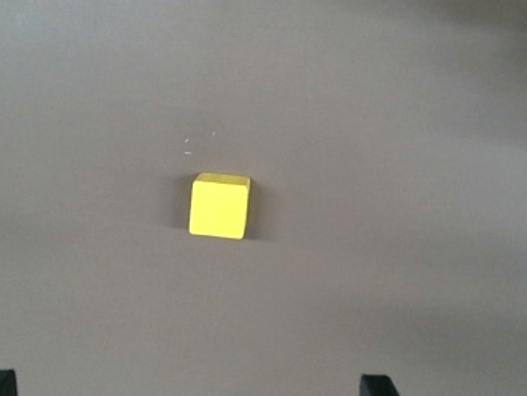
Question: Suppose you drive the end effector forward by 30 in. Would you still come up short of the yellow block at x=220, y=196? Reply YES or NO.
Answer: NO

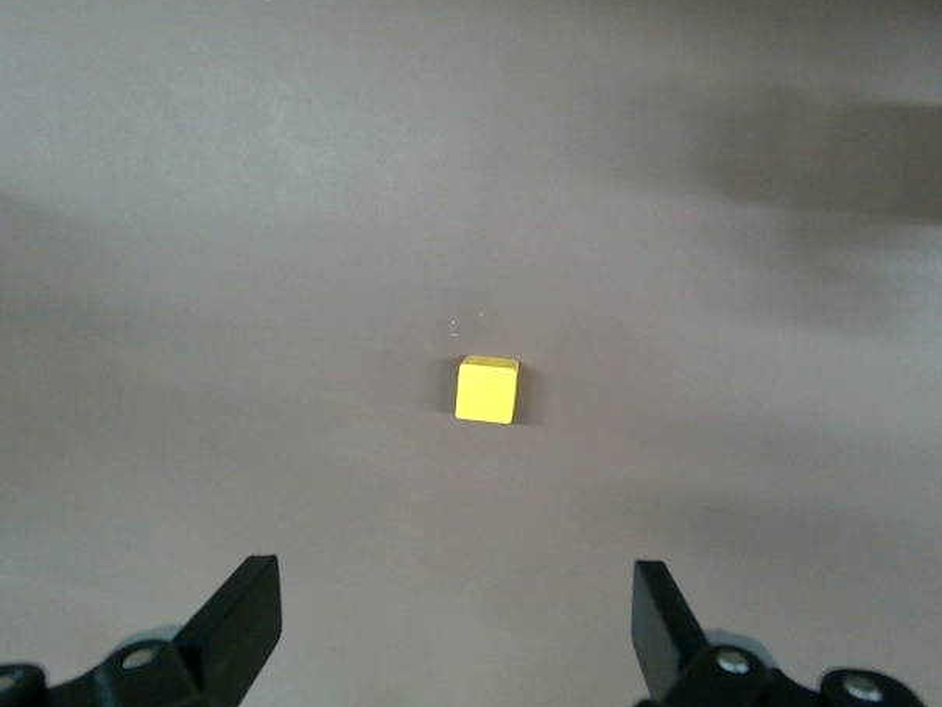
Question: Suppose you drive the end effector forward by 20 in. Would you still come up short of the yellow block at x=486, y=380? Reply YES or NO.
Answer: NO

